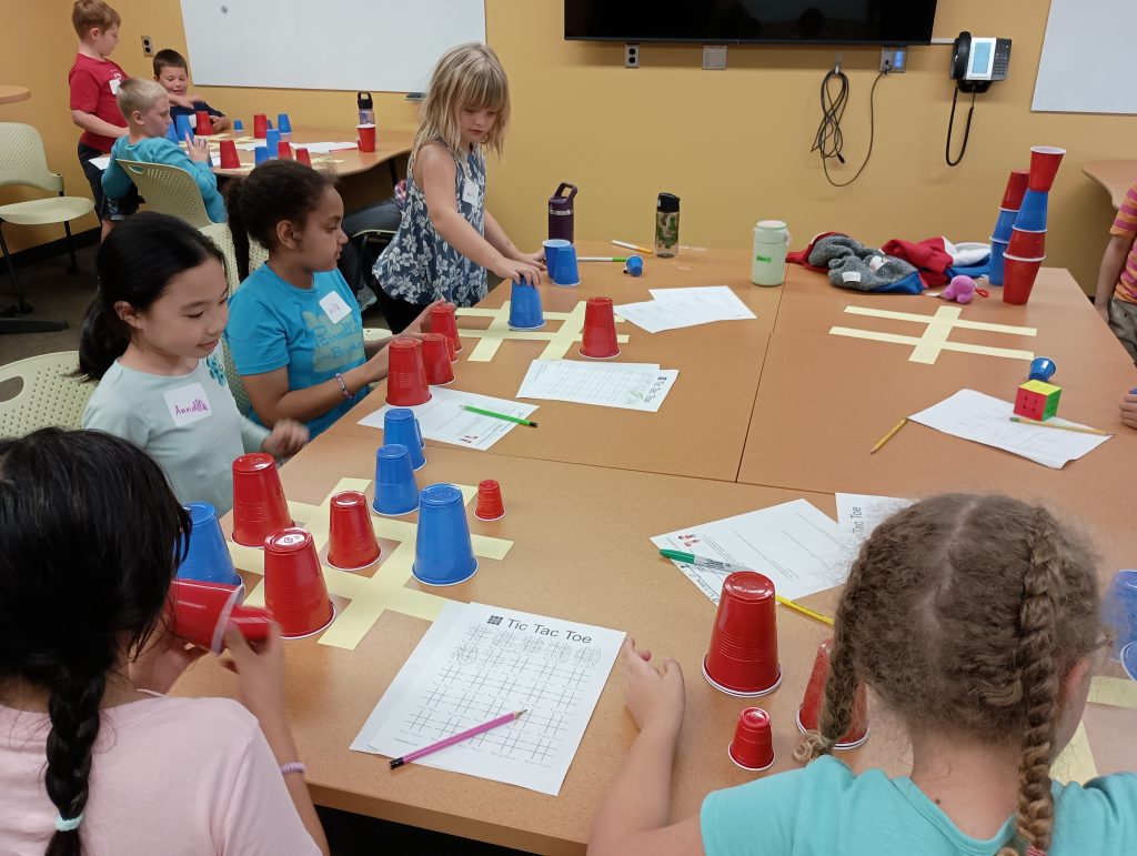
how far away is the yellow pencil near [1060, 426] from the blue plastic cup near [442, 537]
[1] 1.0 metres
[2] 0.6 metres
1
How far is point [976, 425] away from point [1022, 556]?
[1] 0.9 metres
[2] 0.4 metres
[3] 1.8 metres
1
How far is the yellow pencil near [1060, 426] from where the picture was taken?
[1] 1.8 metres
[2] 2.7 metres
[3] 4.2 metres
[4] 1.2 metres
1
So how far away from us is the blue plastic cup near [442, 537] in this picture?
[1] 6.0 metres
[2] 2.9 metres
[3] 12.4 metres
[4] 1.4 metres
4
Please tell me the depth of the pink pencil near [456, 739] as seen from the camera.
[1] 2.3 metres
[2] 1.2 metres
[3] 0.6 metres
2
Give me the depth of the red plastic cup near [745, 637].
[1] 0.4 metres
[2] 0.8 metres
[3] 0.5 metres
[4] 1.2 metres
4
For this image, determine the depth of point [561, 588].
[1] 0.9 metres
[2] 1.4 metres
2
